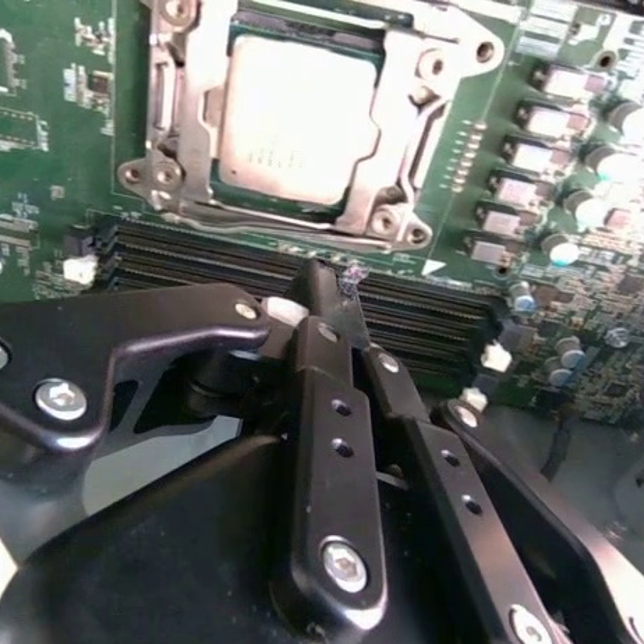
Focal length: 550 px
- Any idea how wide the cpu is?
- about 43 mm
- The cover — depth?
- about 155 mm
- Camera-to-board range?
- about 177 mm
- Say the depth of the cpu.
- about 154 mm
